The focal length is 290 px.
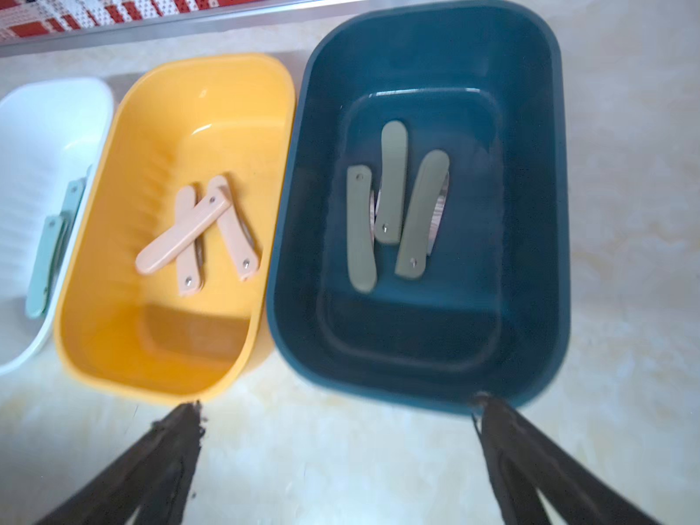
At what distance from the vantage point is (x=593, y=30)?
256mm

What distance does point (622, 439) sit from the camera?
192mm

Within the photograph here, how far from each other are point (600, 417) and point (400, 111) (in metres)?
0.253

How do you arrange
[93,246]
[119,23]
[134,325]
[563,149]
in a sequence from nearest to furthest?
[563,149]
[93,246]
[134,325]
[119,23]

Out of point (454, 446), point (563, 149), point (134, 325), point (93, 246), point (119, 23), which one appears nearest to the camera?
point (563, 149)

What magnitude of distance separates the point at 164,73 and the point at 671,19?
41.8 cm

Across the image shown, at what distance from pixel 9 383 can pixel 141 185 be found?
23.0 centimetres

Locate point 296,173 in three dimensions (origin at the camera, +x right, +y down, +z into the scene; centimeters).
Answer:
(-3.8, -5.9, 20.5)

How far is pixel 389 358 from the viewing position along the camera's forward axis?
221mm

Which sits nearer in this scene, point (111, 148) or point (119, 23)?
point (111, 148)

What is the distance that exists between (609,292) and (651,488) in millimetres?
109

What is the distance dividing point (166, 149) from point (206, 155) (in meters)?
0.039

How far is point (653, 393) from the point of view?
195mm

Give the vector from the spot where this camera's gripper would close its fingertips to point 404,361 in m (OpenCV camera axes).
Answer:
(0.044, 0.018, 0.124)

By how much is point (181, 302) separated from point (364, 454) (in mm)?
196

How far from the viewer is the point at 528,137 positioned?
0.672ft

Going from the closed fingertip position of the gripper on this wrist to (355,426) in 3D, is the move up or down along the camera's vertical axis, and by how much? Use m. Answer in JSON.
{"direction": "down", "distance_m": 0.062}

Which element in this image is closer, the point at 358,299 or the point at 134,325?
the point at 358,299

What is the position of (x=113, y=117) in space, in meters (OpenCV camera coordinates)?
(-0.206, -0.117, 0.243)

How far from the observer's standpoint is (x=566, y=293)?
15.5 centimetres

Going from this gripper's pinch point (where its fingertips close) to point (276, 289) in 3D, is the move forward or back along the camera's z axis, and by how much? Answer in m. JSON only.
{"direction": "forward", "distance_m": 0.088}

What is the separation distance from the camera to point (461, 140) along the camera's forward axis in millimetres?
249

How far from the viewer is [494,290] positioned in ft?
0.717

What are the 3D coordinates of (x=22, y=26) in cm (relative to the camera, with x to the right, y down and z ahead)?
(-48.1, -32.2, 40.2)

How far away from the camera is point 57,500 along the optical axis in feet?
0.786

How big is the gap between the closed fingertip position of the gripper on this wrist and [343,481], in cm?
14.9

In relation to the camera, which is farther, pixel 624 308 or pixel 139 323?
pixel 139 323
